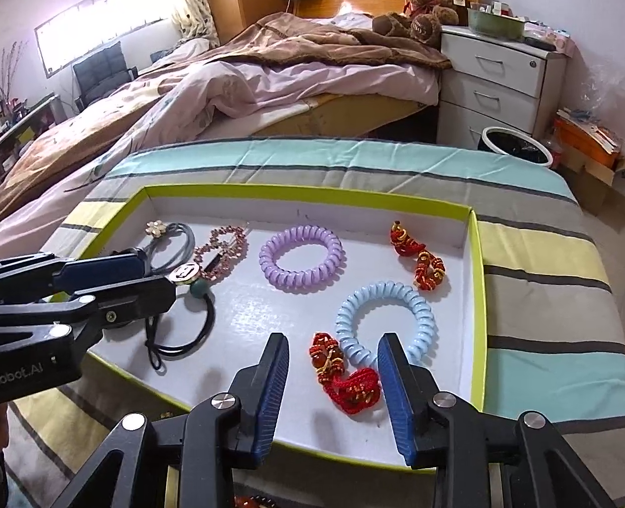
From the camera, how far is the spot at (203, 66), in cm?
63.3 centimeters.
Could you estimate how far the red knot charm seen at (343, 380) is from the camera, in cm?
The depth is 13.5 centimeters.
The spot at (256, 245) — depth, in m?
The camera is 0.218 meters from the spot at (256, 245).
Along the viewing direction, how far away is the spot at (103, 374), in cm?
Its depth is about 16.0 centimeters.
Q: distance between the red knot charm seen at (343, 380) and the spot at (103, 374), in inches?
Close to 6.3 inches.
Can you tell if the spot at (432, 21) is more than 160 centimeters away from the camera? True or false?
False
